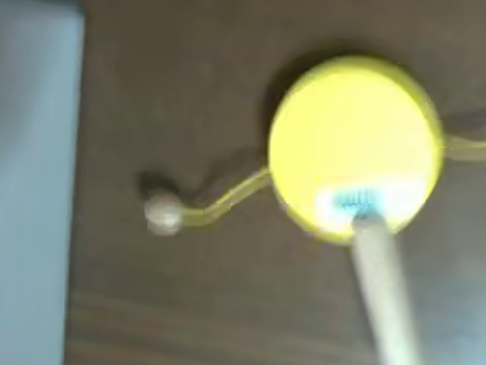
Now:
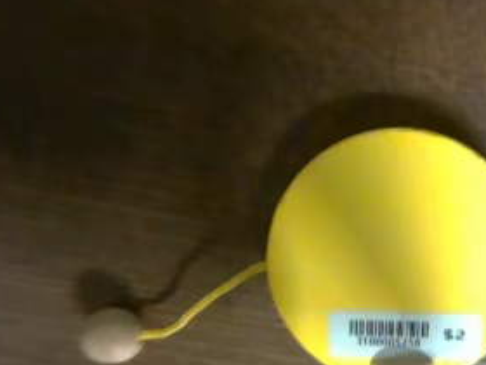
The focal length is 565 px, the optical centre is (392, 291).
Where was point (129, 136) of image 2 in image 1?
[186, 66]
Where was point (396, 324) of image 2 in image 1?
[360, 196]
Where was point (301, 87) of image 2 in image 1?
[301, 37]
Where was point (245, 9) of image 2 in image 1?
out of view
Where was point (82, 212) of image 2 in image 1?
[152, 118]
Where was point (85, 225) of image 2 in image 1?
[154, 126]
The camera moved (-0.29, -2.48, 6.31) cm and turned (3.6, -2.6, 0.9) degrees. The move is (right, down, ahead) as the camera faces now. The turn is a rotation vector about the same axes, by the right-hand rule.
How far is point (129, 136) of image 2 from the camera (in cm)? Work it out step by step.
Match in image 1: (186, 66)
Lens distortion: small
With the camera's turn undone = (186, 66) rotated by (-3.6, 2.6, -0.9) degrees = (216, 112)
Disparity in x = 216 - 129 = 87 px
Pixels from centre = 216 - 392 = -176 px
Depth = (focal length * move right - pixels from centre * move ahead) / disparity = (565 * (-0.29) - (-176) * 6.31) / 87 = (-163.85 - (-1110.56)) / 87 = 946.71 / 87 = 10.9 cm
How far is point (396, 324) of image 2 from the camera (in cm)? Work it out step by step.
Match in image 1: (360, 196)
Lens distortion: small
With the camera's turn undone = (360, 196) rotated by (-3.6, 2.6, -0.9) degrees = (385, 233)
Disparity in y = 233 - 324 = -91 px
Pixels from centre = 233 - 291 = -58 px
Depth = (focal length * move down - pixels from centre * move ahead) / disparity = (565 * (-2.48) - (-58) * 6.31) / (-91) = (-1401.2 - (-365.98)) / (-91) = -1035.22 / (-91) = 11.4 cm
